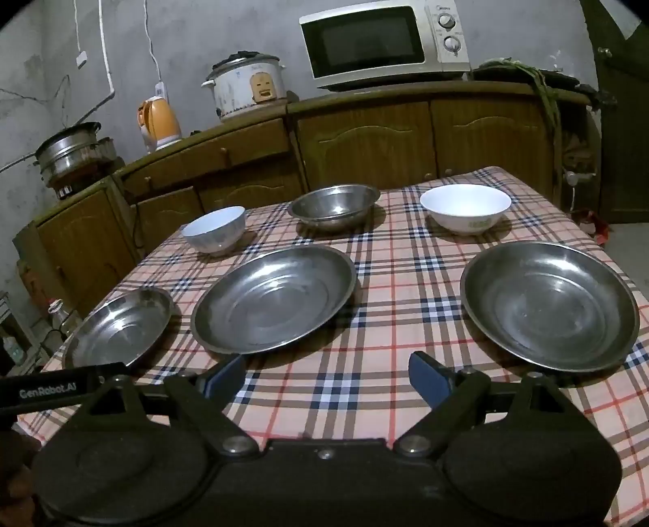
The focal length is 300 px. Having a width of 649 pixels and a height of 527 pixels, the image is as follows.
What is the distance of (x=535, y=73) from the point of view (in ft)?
1.57

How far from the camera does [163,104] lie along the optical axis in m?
0.91

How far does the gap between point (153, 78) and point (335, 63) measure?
3.594ft

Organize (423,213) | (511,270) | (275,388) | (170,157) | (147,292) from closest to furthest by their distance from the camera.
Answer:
1. (275,388)
2. (511,270)
3. (147,292)
4. (423,213)
5. (170,157)

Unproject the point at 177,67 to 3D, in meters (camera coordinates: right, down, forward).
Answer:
(-0.726, -1.065, 1.062)

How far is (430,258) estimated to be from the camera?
395mm

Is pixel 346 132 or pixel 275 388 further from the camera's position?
pixel 346 132

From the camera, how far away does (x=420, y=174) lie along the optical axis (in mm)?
750

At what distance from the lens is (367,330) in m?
0.30

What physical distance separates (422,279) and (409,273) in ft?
0.07

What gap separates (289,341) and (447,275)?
207 mm

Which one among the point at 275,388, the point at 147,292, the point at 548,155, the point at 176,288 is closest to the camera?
the point at 275,388

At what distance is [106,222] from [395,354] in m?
1.21

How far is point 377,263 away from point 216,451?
37.4cm

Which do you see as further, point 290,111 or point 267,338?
point 290,111

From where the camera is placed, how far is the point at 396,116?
0.68 meters

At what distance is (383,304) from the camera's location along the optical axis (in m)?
0.33

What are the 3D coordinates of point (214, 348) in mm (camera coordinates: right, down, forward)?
(-115, 66, 294)

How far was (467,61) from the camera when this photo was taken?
594 millimetres

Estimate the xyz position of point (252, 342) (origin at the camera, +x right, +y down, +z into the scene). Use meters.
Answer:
(-0.079, 0.064, 0.322)

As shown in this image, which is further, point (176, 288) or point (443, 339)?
point (176, 288)

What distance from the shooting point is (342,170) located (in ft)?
2.60

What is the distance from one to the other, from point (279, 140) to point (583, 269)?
760 mm
